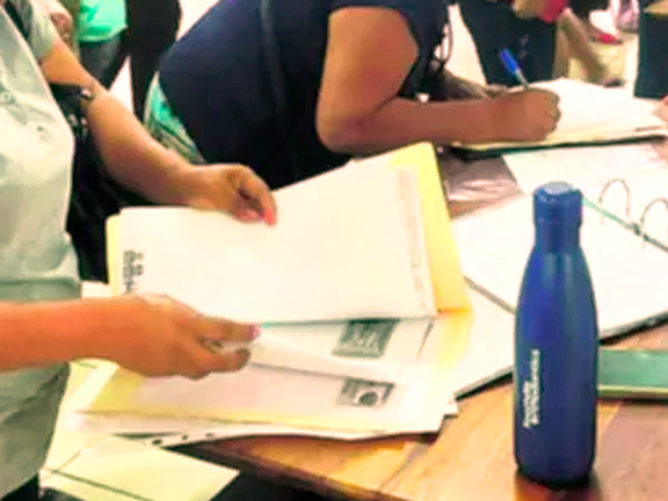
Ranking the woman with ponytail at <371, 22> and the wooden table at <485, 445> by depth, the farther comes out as the woman with ponytail.
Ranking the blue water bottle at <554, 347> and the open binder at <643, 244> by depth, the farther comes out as the open binder.
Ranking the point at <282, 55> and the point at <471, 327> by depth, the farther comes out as the point at <282, 55>.
